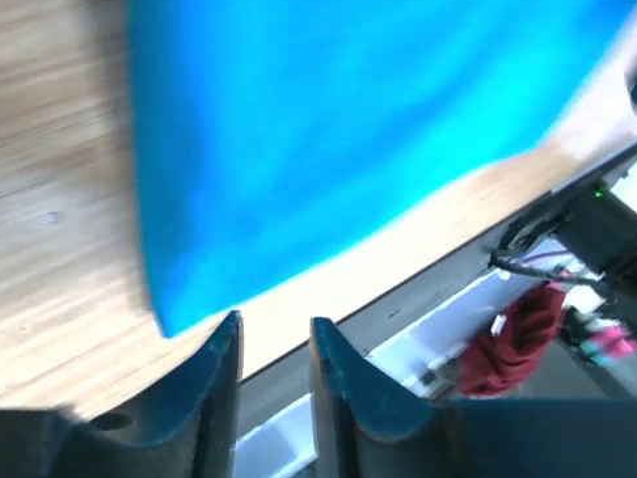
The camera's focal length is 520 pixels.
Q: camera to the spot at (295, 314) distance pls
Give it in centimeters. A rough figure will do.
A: Maybe 27 cm.
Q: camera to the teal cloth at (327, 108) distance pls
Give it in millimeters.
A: The depth is 142 mm.
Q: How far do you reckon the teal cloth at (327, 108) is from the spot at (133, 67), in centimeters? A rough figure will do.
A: Approximately 6 cm.
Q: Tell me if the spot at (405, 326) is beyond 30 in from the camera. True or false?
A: false
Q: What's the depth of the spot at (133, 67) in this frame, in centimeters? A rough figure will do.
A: Estimated at 10 cm.
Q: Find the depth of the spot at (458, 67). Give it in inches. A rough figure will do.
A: The camera is 7 in from the spot at (458, 67).
